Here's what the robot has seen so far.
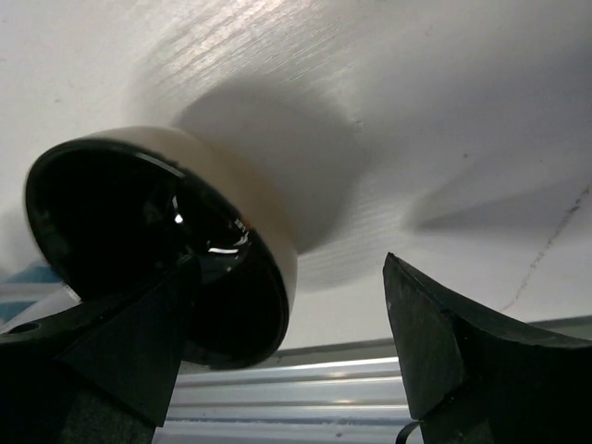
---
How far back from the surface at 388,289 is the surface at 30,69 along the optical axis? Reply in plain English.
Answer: Close to 4.1 centimeters.
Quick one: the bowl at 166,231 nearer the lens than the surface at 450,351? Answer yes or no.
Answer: No.
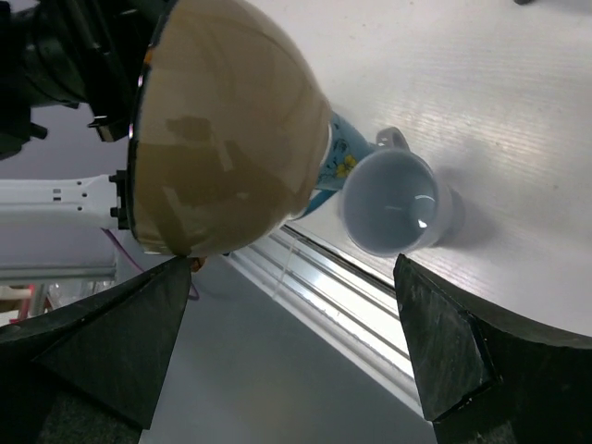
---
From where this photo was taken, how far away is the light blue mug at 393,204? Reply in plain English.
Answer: The camera is 34.1 centimeters from the light blue mug at 393,204.
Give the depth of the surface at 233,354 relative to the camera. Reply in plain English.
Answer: Around 53.1 centimeters.
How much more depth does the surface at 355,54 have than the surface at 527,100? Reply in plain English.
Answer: by 12.2 centimeters
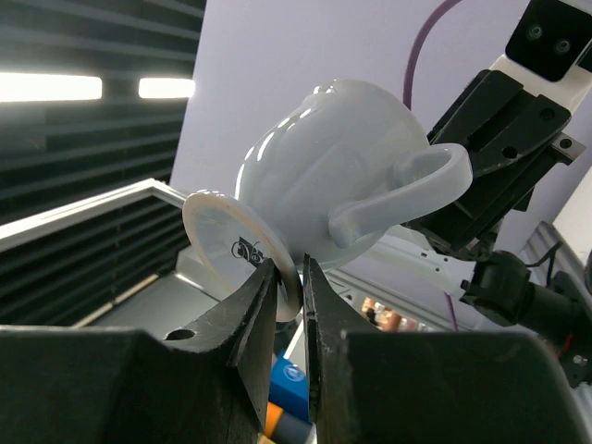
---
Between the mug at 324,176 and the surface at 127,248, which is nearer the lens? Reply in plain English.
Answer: It looks like the mug at 324,176 is nearer.
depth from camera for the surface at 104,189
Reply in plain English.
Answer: 269.9 centimeters, roughly.
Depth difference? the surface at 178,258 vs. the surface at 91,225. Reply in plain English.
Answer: by 126.5 centimeters
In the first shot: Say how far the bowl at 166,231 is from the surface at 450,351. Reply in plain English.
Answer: Around 15.1 centimeters, point to point.
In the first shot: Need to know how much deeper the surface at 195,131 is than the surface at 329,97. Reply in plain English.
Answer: About 2.9 centimeters further away.
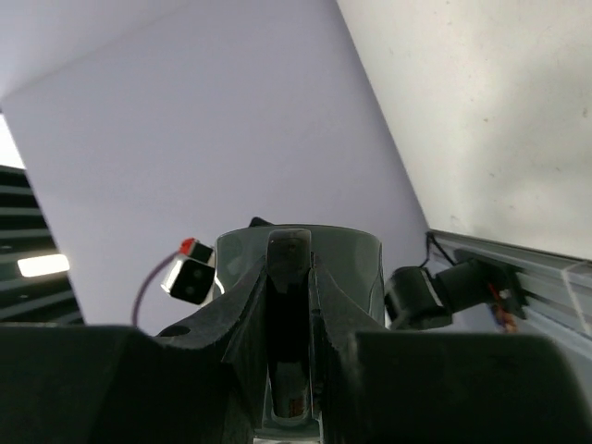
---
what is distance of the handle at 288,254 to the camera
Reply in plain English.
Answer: The depth is 12.5 centimeters.
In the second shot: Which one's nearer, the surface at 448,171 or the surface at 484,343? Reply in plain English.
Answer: The surface at 484,343 is nearer the lens.
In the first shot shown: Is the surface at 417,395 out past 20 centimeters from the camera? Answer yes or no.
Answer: No.
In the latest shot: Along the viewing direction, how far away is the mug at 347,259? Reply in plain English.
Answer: I'd say 15.9 centimeters.
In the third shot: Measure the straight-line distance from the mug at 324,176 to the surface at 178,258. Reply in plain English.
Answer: It comes to 408.0 centimeters.
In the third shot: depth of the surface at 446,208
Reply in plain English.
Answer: It's roughly 22.5 centimeters from the lens.
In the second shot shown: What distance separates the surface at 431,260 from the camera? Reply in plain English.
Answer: The surface at 431,260 sits about 35.4 centimeters away.
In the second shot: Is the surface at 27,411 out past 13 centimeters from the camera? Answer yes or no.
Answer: No.
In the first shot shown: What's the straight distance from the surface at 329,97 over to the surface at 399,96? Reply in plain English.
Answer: About 2.6 centimeters, straight-line.
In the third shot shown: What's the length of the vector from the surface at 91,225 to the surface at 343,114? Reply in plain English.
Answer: approx 300.6 centimeters
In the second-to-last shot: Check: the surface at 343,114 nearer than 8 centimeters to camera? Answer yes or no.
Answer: No.
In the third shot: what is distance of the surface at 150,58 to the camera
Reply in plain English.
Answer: 249.7 centimeters.
